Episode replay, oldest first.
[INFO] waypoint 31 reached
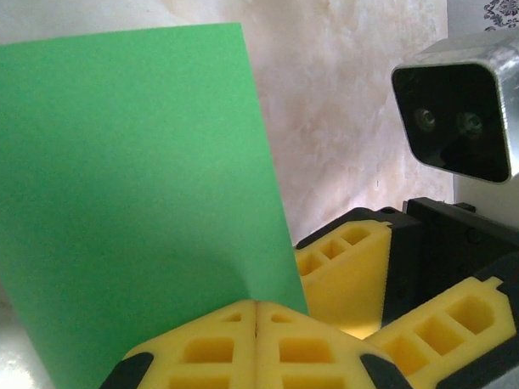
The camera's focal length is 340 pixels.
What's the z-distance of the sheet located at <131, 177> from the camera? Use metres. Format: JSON {"answer_m": 0.075}
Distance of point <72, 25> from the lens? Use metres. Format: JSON {"answer_m": 0.105}
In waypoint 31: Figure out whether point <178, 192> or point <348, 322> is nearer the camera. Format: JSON {"answer": "point <178, 192>"}
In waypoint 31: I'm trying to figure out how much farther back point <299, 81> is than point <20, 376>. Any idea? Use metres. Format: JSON {"answer_m": 0.108}
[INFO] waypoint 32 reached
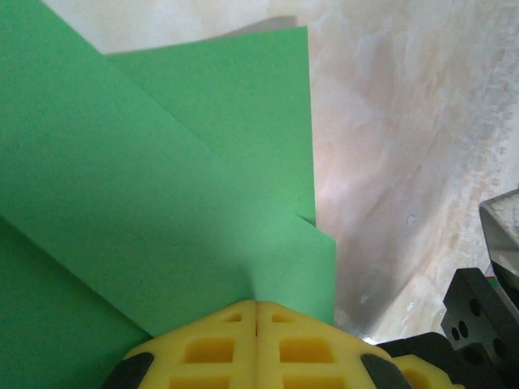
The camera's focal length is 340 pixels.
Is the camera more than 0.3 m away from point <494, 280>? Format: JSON {"answer": false}
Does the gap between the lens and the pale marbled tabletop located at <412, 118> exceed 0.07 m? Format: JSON {"answer": true}
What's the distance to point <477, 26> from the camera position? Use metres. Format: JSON {"answer_m": 0.189}
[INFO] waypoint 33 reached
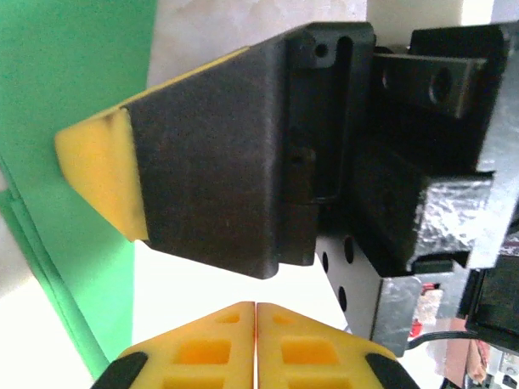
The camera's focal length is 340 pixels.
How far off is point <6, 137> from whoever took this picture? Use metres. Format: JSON {"answer_m": 0.089}
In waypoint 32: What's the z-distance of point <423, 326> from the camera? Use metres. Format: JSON {"answer_m": 0.262}
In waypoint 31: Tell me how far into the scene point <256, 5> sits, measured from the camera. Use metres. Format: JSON {"answer_m": 0.173}
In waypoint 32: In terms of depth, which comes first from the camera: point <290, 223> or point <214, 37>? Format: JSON {"answer": "point <214, 37>"}
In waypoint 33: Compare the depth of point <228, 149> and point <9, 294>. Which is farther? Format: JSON {"answer": "point <9, 294>"}
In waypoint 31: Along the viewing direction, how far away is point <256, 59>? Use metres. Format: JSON {"answer_m": 0.174}
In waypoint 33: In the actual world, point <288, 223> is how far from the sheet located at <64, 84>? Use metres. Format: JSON {"answer_m": 0.077}
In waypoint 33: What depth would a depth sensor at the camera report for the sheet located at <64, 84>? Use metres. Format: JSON {"answer_m": 0.097}
